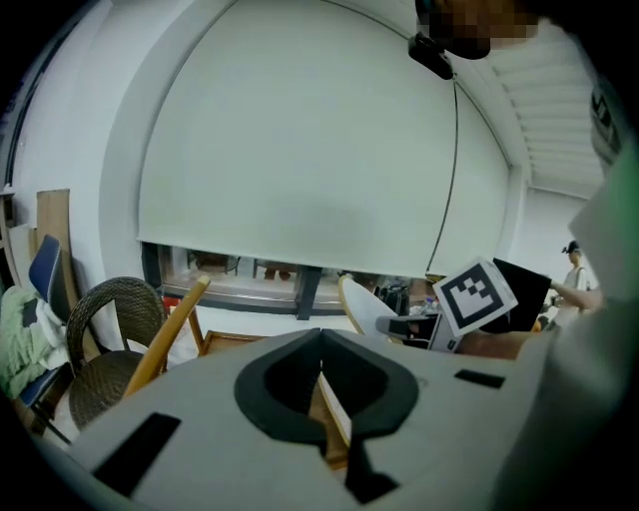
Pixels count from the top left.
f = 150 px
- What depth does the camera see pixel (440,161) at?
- Approx. 0.737 meters
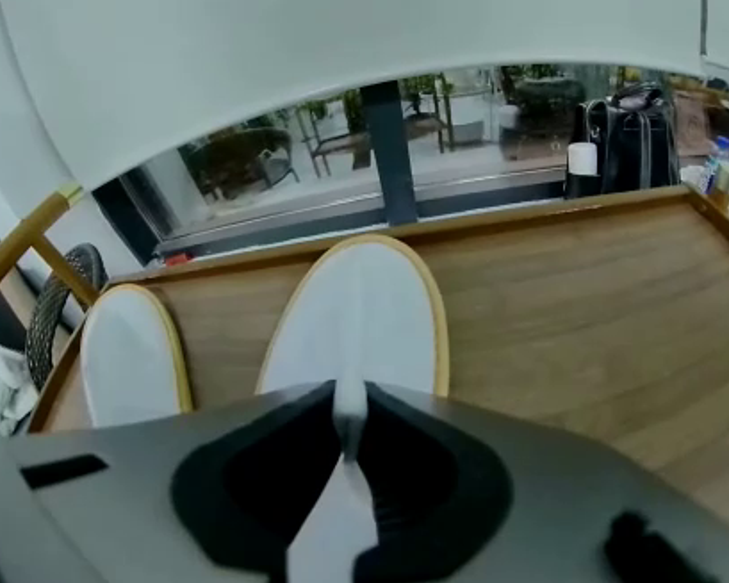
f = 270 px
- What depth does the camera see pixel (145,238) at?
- Approx. 0.796 meters
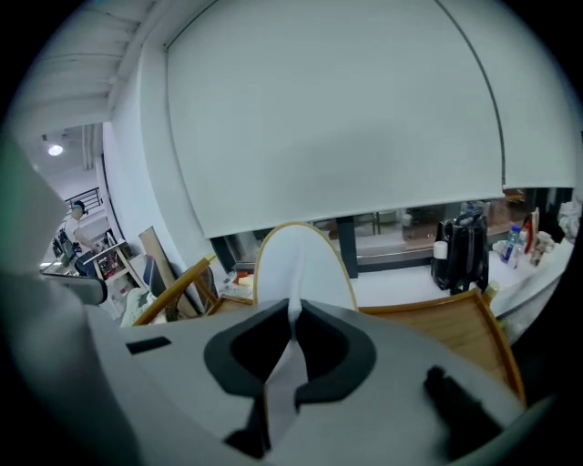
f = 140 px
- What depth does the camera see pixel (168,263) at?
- Approx. 0.861 meters
